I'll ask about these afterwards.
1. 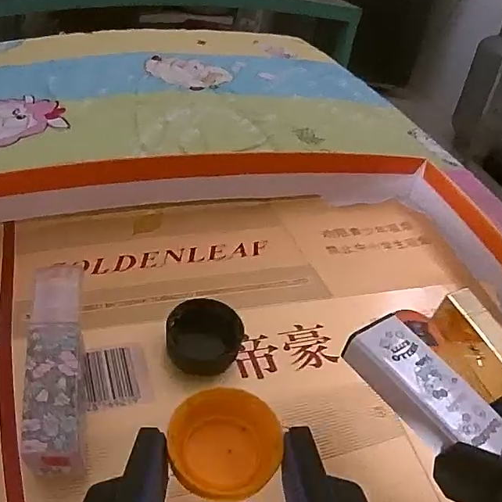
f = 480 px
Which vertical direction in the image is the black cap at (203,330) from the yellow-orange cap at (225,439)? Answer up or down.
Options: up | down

up

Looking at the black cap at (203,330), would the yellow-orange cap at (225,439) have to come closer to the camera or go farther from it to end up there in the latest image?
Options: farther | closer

farther

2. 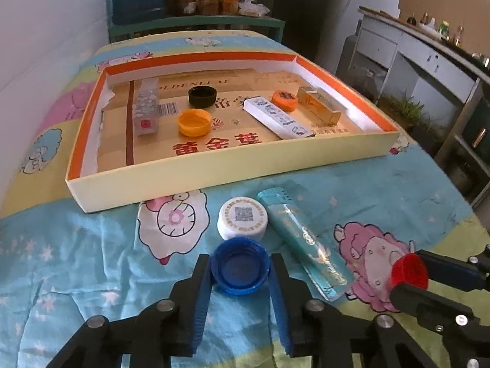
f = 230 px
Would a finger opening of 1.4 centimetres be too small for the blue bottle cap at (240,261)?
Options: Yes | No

Yes

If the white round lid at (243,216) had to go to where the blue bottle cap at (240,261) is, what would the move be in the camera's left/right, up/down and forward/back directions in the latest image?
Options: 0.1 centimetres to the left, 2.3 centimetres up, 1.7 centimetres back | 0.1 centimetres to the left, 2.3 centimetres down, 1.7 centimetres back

0.1 centimetres to the left, 2.3 centimetres down, 1.7 centimetres back

